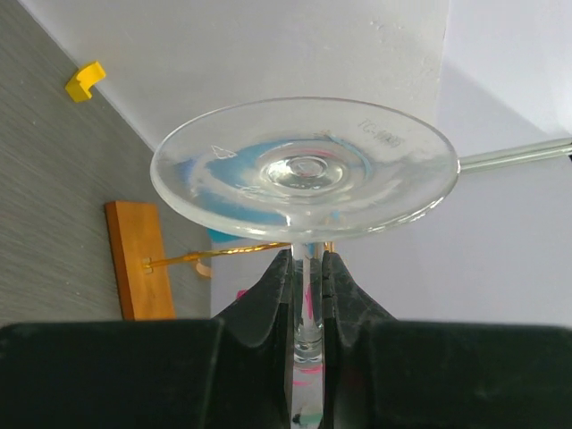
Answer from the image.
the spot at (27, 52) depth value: 513 millimetres
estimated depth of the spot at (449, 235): 889 millimetres
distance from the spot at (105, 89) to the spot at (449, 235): 768 millimetres
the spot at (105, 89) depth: 668 millimetres
